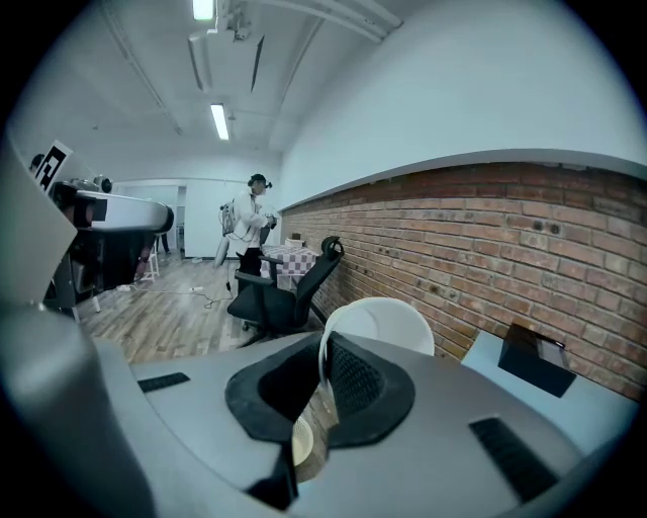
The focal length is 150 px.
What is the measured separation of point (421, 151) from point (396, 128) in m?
0.246

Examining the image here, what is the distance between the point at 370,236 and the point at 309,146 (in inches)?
66.10

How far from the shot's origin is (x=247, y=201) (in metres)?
1.395

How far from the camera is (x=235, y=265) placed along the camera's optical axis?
337.2 cm

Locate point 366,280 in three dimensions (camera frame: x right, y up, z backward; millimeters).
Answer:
(289, -180, -1095)

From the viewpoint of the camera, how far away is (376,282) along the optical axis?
1009 mm

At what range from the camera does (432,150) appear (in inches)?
20.11

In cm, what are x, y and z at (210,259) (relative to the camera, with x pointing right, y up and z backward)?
(-309.5, -8.5, -348.0)

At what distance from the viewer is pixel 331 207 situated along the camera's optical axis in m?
1.590

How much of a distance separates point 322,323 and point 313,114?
2875mm

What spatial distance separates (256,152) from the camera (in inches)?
132.91

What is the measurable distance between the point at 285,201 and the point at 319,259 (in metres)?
2.124

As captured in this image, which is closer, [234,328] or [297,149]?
[234,328]

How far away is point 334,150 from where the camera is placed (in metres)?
1.273

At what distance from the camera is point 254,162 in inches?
135.40

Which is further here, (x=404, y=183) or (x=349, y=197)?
(x=349, y=197)

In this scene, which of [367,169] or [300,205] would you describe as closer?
[367,169]
